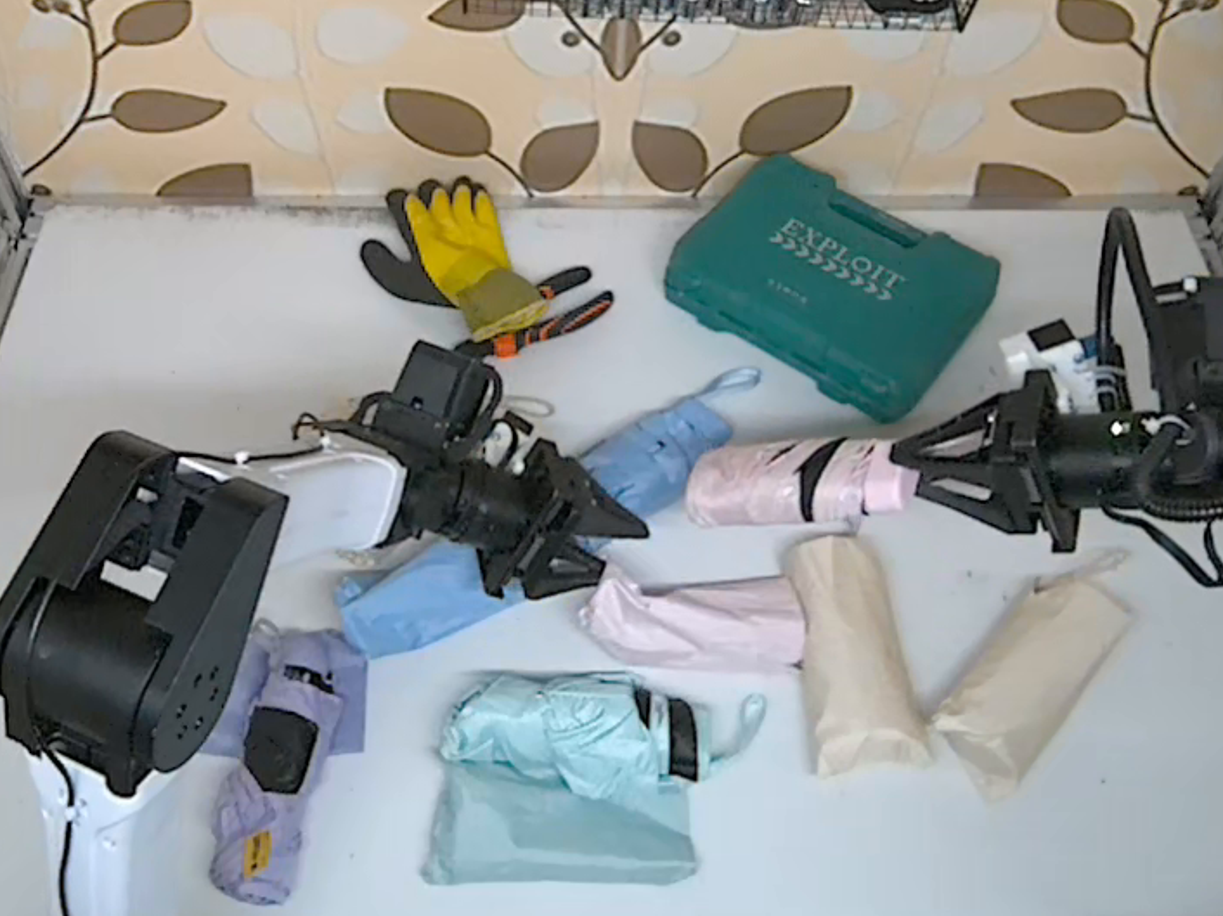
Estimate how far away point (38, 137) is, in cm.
121.7
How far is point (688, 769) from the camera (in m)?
0.854
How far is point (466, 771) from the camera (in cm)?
86.4
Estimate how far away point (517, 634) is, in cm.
95.5
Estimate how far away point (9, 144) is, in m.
1.221
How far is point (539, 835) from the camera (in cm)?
84.8
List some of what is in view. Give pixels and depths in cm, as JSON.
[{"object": "green plastic tool case", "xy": [776, 260], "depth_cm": 112.5}, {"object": "orange black pliers", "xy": [551, 288], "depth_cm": 114.7}, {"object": "yellow black work glove", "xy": [449, 250], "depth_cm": 115.9}]
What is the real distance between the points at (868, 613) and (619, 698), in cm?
19.7
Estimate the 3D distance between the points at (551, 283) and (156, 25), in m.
0.413
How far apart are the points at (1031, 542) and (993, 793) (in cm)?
20.8
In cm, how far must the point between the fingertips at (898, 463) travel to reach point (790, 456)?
7.3
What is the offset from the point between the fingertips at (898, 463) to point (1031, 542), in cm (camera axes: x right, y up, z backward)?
6.8, -4.4, 4.9
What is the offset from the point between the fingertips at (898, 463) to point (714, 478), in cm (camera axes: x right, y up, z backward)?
-11.2, -1.6, -5.4
